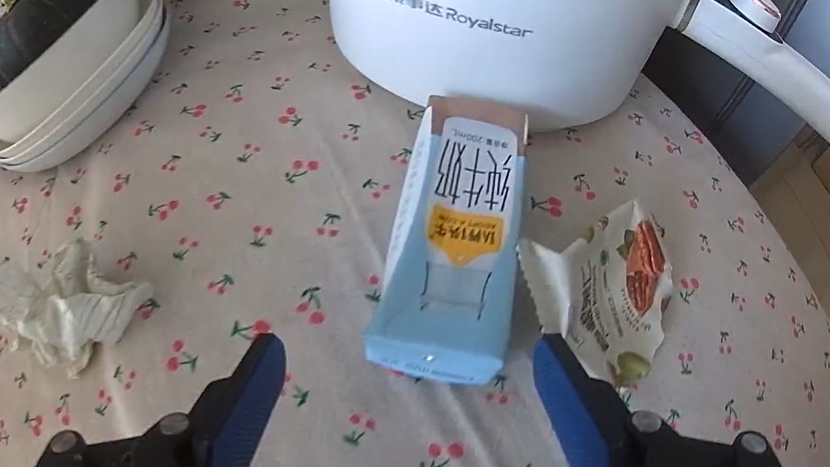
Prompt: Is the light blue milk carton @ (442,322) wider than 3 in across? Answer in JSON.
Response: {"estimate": false}

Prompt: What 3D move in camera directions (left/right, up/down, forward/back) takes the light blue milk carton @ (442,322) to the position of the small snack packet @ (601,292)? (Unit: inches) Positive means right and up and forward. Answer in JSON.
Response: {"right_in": 3.0, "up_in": 0.1, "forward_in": 1.6}

